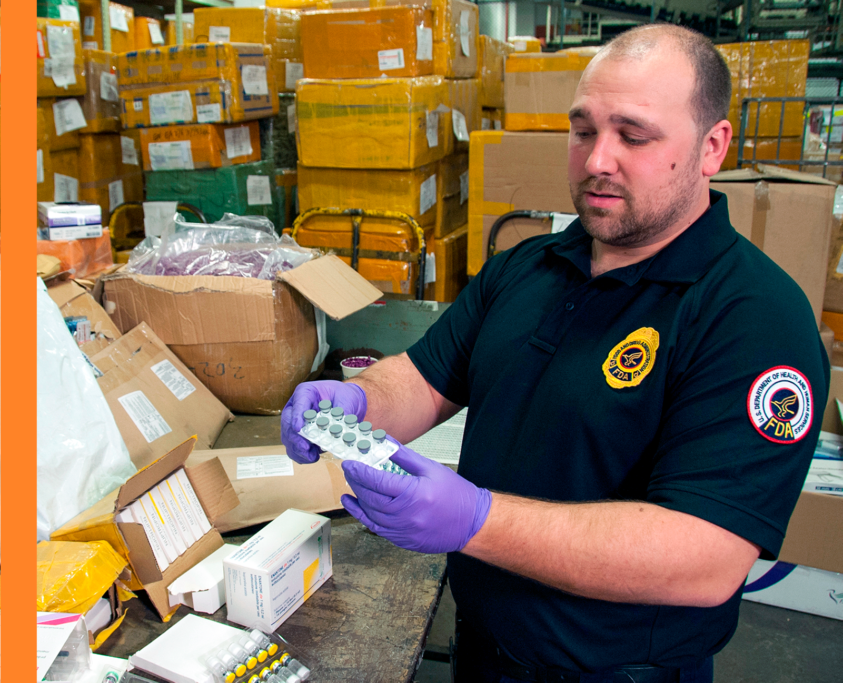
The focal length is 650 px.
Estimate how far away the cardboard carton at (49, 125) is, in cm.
293.6
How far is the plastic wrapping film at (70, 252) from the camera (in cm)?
200.6
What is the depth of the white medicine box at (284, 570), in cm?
109.2
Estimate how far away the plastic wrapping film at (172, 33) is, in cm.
444.5
